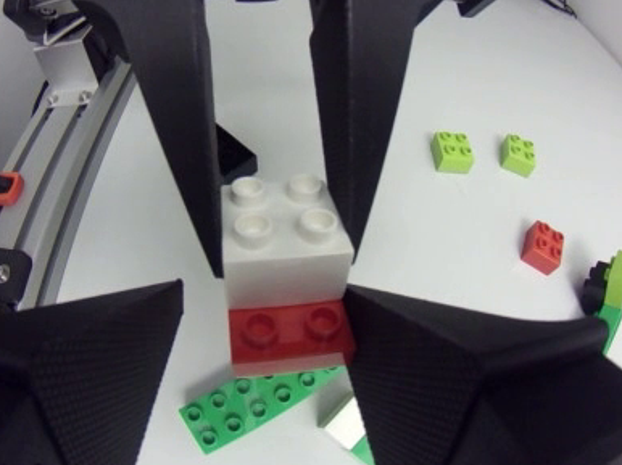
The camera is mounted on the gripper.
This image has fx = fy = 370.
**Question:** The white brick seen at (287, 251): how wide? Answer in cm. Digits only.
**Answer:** 3.0

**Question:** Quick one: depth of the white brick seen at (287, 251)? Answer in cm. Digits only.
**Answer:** 8.4

